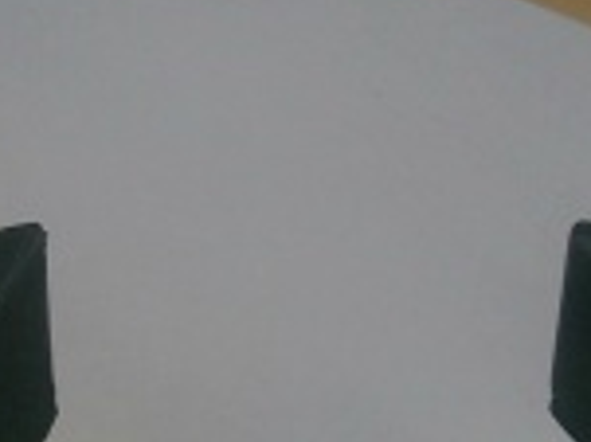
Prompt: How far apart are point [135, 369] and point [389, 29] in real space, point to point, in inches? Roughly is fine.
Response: 11

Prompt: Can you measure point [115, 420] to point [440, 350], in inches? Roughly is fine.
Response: 4

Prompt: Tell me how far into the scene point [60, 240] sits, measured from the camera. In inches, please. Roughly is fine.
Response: 13

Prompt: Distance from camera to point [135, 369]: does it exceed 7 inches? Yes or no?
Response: yes

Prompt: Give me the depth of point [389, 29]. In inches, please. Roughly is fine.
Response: 19

